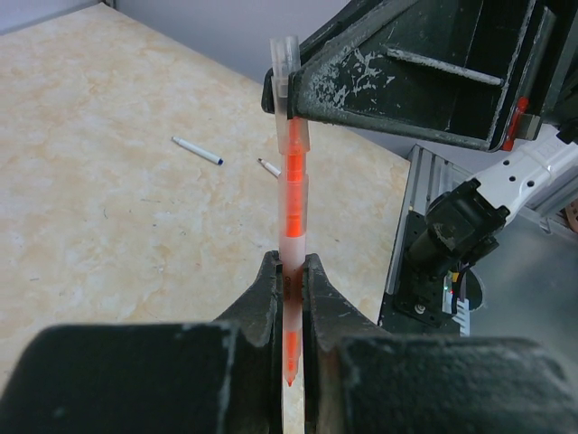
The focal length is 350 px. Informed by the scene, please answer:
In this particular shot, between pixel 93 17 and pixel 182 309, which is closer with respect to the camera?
pixel 182 309

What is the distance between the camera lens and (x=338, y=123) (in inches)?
4.12

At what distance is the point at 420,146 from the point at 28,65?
27.93 inches

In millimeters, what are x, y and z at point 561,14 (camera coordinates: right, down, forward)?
(94, -71, 122)

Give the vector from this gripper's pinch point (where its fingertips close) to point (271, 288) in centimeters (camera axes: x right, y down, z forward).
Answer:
(-0.7, 0.1, -4.8)

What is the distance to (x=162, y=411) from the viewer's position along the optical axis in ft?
0.099

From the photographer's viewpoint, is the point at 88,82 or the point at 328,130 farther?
the point at 328,130

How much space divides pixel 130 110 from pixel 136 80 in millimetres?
82

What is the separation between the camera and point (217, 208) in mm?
480

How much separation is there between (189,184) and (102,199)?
110 millimetres

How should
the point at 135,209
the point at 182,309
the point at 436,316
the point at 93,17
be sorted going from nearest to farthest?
the point at 182,309 < the point at 135,209 < the point at 436,316 < the point at 93,17

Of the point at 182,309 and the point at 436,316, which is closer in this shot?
the point at 182,309

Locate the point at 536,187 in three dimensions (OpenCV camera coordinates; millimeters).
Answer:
(274, -34, 394)

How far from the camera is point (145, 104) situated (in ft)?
1.848

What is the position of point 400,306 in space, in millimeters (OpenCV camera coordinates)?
(142, 119, 468)

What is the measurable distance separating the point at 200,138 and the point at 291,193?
47.8 centimetres

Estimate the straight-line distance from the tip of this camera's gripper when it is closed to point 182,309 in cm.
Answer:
27.4

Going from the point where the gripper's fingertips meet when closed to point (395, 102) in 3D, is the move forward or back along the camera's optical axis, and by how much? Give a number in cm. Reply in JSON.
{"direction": "back", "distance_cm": 3.5}

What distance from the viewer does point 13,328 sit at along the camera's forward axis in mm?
321

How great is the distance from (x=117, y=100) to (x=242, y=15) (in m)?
0.304

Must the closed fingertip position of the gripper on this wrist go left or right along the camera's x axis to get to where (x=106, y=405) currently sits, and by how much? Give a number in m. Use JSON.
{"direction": "left", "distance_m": 0.017}

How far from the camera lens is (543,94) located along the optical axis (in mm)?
128

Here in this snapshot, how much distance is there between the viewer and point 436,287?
1.659ft

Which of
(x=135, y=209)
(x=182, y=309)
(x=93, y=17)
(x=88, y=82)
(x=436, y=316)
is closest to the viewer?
(x=182, y=309)

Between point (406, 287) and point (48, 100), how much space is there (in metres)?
0.576

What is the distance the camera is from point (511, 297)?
1.809 feet

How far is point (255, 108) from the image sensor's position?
0.651 meters
